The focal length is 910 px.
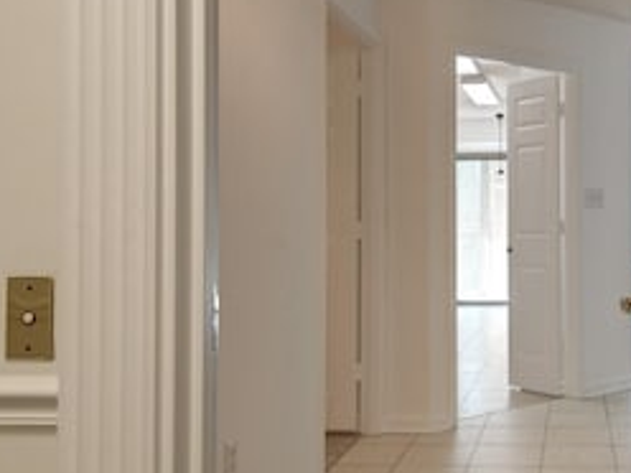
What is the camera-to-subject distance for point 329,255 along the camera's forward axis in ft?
16.4

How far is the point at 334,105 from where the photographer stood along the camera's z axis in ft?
16.5

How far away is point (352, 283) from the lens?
16.3 feet

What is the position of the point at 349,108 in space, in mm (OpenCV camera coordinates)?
(192, -712, 4970)

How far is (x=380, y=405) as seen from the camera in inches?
196

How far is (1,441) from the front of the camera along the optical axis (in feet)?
3.79

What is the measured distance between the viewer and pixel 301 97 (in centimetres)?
367

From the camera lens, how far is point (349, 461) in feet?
14.7

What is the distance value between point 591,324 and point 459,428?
140cm

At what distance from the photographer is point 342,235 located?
16.4 ft

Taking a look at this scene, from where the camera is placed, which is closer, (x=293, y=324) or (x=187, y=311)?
(x=187, y=311)

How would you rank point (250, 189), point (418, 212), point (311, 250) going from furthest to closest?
point (418, 212)
point (311, 250)
point (250, 189)

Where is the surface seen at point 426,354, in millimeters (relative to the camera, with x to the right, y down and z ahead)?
(606, 636, 4980)

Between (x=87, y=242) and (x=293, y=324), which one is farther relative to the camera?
(x=293, y=324)

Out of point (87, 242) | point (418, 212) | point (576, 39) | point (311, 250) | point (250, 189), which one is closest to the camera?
point (87, 242)

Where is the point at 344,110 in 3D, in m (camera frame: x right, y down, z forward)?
(0.16, -0.70, 4.98)

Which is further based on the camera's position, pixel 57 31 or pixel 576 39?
pixel 576 39

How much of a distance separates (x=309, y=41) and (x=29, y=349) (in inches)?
110

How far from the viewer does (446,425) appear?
504cm

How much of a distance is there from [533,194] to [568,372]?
121 cm

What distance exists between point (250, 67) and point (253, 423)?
120 cm

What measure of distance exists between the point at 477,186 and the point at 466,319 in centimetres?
256

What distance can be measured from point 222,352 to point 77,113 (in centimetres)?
179
